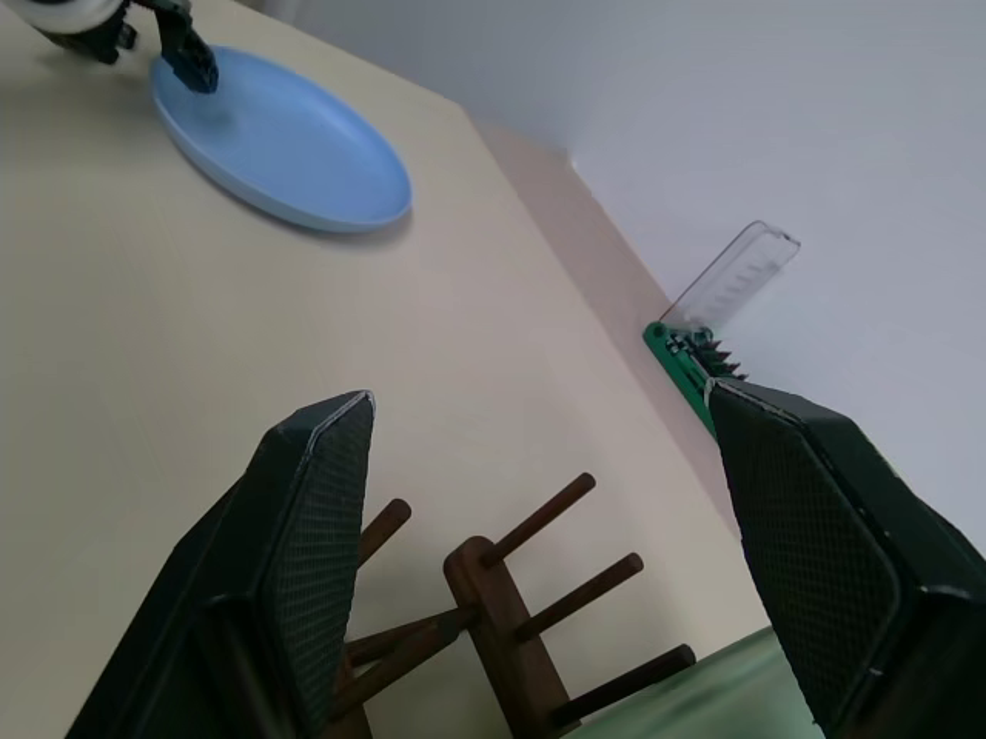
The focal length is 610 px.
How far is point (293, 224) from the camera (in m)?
0.402
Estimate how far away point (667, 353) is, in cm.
61.9
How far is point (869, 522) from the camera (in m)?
0.062
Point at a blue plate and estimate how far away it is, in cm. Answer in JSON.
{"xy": [350, 177], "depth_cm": 48.5}
